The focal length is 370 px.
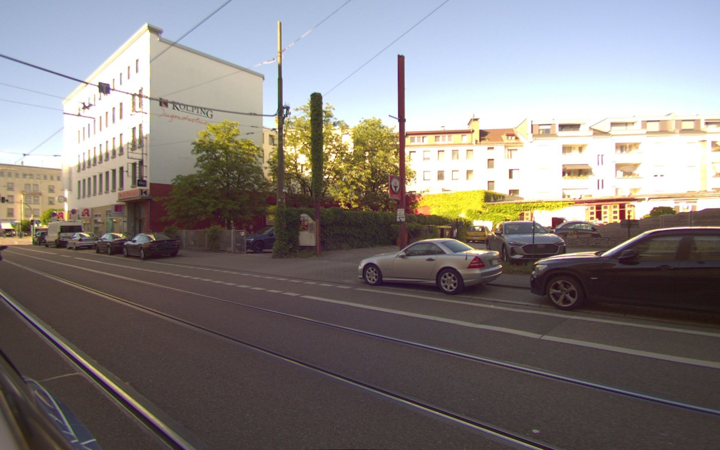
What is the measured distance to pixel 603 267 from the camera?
6788 mm

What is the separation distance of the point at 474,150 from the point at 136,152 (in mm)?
44120

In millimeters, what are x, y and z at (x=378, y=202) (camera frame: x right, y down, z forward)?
(2648, -2223, 40577)

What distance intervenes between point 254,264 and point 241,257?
4.63 meters

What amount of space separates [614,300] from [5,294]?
1341cm

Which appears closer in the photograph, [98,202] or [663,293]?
[663,293]

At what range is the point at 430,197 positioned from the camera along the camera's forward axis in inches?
1649

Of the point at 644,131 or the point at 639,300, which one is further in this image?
the point at 644,131

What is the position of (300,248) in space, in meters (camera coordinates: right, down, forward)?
(-2.77, 1.24, 19.18)

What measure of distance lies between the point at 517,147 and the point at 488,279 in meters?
53.2

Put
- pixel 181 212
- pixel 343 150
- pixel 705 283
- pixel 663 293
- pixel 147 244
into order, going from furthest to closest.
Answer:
pixel 343 150
pixel 181 212
pixel 147 244
pixel 663 293
pixel 705 283

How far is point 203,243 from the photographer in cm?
2490

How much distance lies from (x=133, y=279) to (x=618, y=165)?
2428 inches

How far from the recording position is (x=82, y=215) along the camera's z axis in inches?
1600

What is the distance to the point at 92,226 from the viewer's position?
40.9m

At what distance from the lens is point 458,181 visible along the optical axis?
5646 cm

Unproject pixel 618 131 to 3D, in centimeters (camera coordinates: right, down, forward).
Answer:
(3658, -1239, 5188)

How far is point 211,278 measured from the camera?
12.6m

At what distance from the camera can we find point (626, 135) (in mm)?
51866

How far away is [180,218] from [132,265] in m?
15.2

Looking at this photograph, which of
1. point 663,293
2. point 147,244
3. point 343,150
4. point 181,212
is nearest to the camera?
point 663,293

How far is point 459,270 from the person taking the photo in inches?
345

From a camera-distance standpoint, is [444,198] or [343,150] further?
[444,198]
